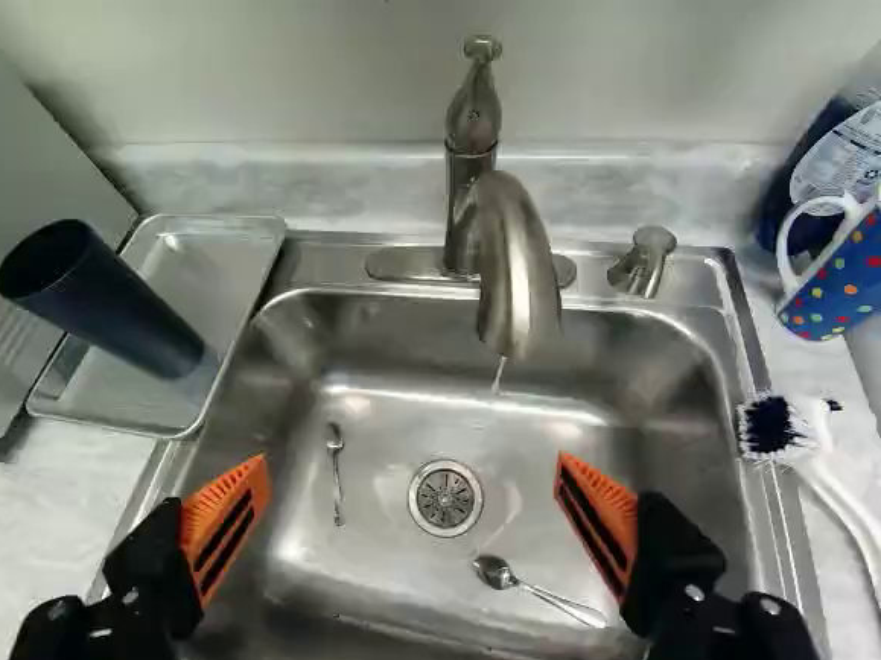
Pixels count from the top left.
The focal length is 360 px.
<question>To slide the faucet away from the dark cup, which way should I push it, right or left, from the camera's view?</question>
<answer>Right.</answer>
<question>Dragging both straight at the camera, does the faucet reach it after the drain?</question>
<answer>No.</answer>
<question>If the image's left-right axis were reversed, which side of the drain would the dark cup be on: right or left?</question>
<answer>Right.</answer>
